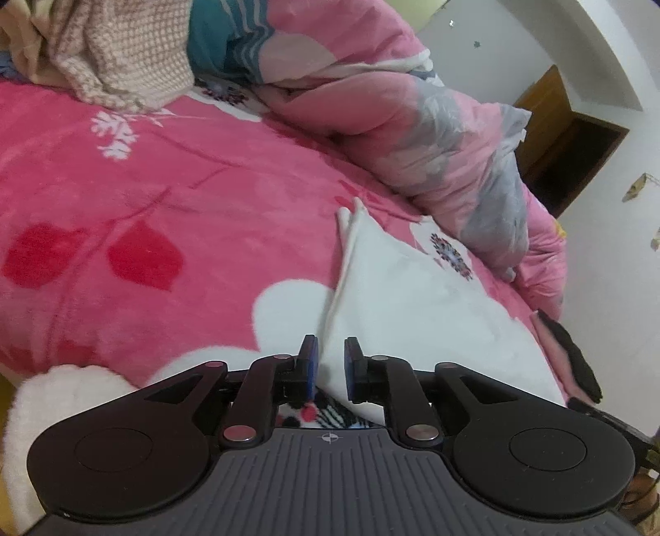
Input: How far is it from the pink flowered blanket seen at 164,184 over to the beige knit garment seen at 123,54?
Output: 226 mm.
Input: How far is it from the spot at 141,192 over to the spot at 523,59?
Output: 3039 mm.
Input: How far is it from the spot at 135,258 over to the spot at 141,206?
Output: 45 mm.
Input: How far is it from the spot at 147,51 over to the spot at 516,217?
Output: 842 mm.
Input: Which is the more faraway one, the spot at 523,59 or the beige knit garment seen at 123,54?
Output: The spot at 523,59.
